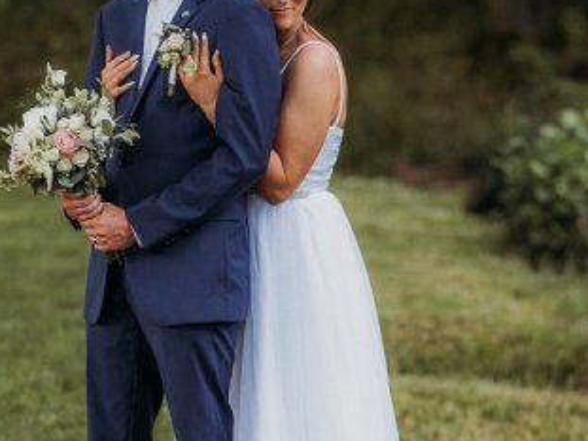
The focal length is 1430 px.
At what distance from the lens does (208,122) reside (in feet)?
14.8

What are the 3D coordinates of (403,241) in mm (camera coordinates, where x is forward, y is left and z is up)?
(14425, -1101, -210)

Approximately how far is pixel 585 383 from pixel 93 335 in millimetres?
5770

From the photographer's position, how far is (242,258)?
15.0 ft

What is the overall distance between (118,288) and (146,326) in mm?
172

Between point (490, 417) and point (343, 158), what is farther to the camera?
point (343, 158)

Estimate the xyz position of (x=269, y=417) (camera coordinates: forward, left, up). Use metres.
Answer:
(4.69, 0.08, -0.65)

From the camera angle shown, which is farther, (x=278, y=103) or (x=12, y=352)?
(x=12, y=352)

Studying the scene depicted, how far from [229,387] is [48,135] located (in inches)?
42.3

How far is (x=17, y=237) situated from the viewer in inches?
562

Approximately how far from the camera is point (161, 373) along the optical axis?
4558 millimetres

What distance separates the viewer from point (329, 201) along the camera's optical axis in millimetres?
4782

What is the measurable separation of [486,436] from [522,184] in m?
7.39

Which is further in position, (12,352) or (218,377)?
(12,352)

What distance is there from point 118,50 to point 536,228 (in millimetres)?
10165

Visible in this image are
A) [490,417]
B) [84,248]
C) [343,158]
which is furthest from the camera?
[343,158]

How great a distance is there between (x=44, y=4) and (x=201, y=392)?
22.3 m

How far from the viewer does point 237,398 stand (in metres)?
4.77

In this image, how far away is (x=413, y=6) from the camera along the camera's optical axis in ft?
80.1

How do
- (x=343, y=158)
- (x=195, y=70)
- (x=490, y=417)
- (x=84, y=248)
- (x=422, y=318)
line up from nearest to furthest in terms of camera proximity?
(x=195, y=70) → (x=490, y=417) → (x=422, y=318) → (x=84, y=248) → (x=343, y=158)

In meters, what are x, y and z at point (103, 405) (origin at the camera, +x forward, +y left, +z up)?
(4.69, 0.63, -0.61)

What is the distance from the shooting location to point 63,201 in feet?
14.9

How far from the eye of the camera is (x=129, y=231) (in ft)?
14.6
